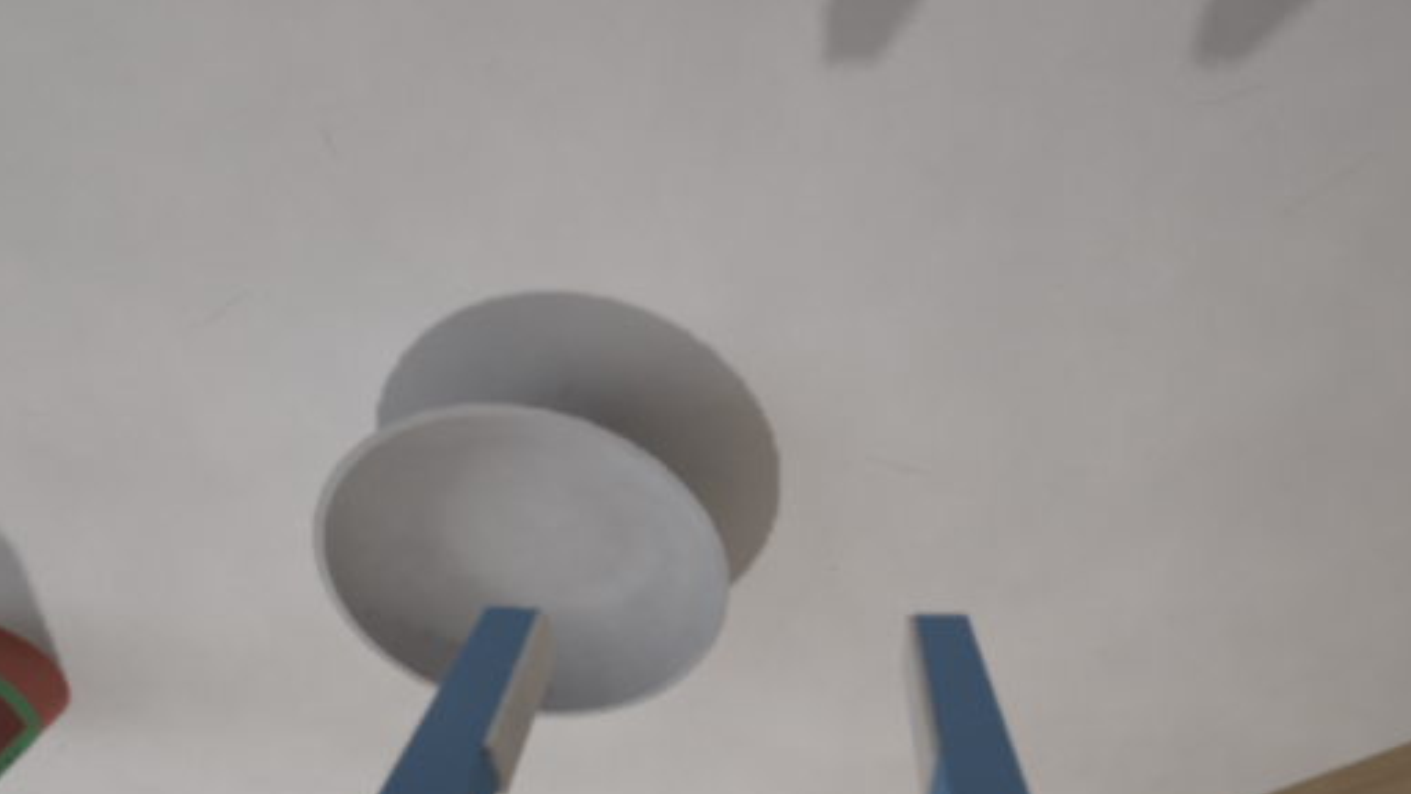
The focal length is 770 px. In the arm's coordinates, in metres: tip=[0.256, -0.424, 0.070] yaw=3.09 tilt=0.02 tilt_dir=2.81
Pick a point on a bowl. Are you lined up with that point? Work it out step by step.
Bowl: pixel (522, 541)
Going straight down, the gripper lands at: (748, 366)
Gap right in the picture: about -0.076 m
Gap up in the picture: about -0.061 m
Picture right, in the arm's axes = (cos(yaw), sin(yaw)) = (cos(3.09), sin(3.09)) = (-0.999, 0.052)
Picture up, in the arm's axes = (-sin(yaw), cos(yaw)) = (-0.052, -0.999)
Move = gap right * picture right + gap up * picture up = -0.076 * (-0.999, 0.052) + (-0.061) * (-0.052, -0.999) = (0.079, 0.057) m
Target = tip + move = (0.256, -0.424) + (0.079, 0.057) = (0.335, -0.367) m
Length of the move = sqrt(0.079^2 + 0.057^2) = 0.097 m
Lined up (within 0.02 m)? 0.097 >= 0.02, so no
